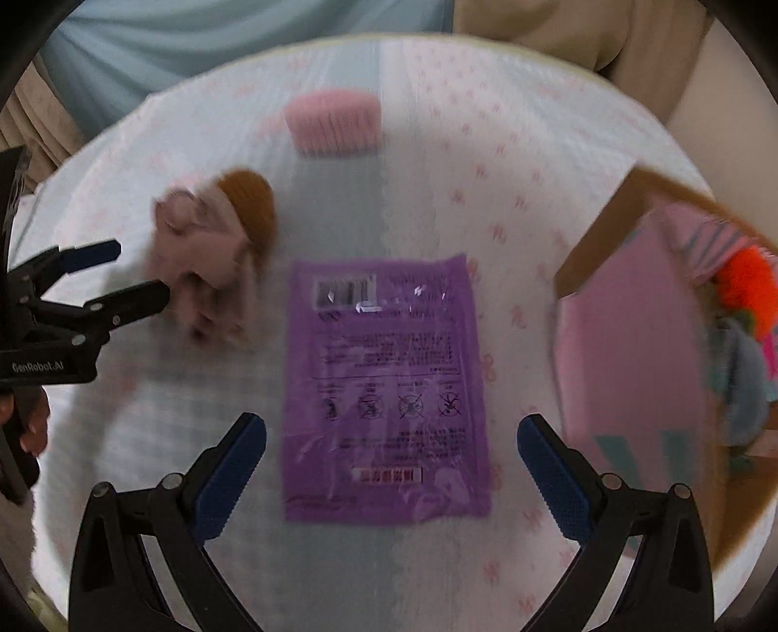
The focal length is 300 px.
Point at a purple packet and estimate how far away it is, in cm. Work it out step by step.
Location: (384, 384)
Edge pixels: (285, 398), (482, 386)
Span in pixels = √((482 − 285)² + (398 − 386)²) = 197 px
Real span ≈ 10.3 cm
Depth = focal length × real span ÷ span in pixels = 300 × 10.3 ÷ 197 = 15.7 cm
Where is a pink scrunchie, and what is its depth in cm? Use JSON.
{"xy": [333, 121], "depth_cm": 18.3}
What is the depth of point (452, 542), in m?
0.122
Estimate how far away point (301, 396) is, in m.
0.148
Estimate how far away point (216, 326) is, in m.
0.156
